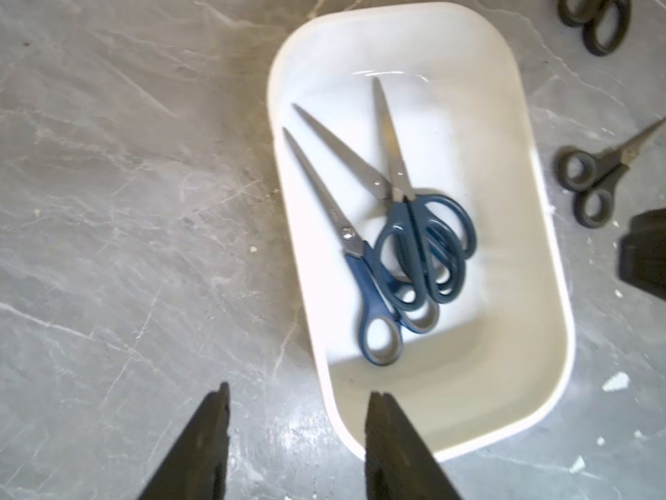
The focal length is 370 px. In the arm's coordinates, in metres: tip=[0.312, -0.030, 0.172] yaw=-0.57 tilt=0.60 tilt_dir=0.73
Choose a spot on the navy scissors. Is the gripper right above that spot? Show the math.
Navy scissors: at (370, 272)
Where the gripper would land: (249, 307)
Gap right in the picture ≈ 0.087 m
Gap up in the picture ≈ 0.021 m
Picture right, in the arm's axes = (cos(yaw), sin(yaw)) = (cos(-0.57), sin(-0.57)) = (0.842, -0.540)
Picture up, in the arm's axes = (-sin(yaw), cos(yaw)) = (0.540, 0.842)
Move = gap right · picture right + gap up · picture up = 0.087 · (0.842, -0.540) + 0.021 · (0.540, 0.842) = (0.085, -0.029) m
Target = tip + move = (0.312, -0.030) + (0.085, -0.029) = (0.397, -0.059) m
Distance to move = √(0.085² + (-0.029)²) = 0.090 m
Lined up (within 0.02 m)? 0.090 ≥ 0.02, so no
